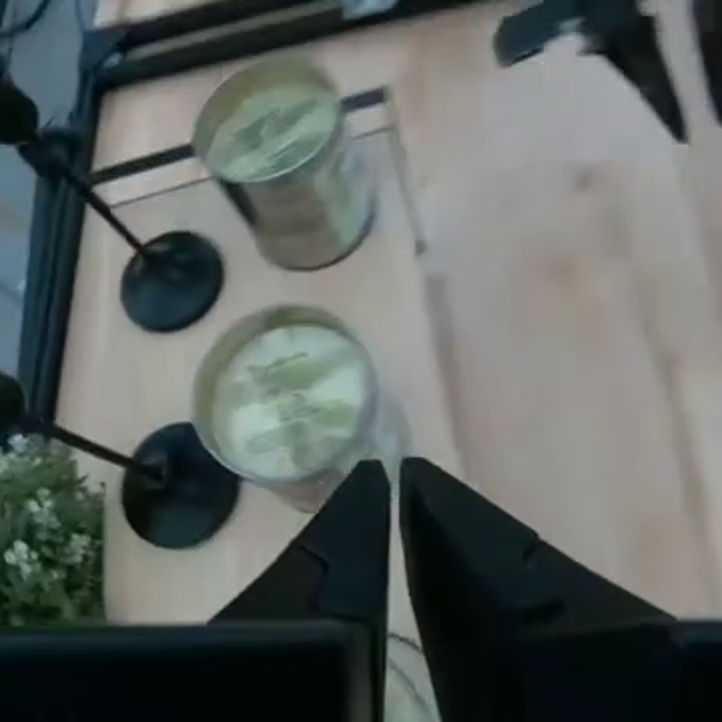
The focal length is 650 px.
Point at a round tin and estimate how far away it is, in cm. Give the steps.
Pixel: (271, 141)
Edges: (237, 75), (351, 252)
Size in the image = √((351 − 237)² + (252 − 75)²) = 211 px
Actual size ≈ 11.3 cm
Distance from the camera = focal length × actual size ÷ size in the image = 650 × 11.3 ÷ 211 = 34.8 cm
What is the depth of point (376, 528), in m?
0.078
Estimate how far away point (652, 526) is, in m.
0.420
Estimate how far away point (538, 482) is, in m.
0.448
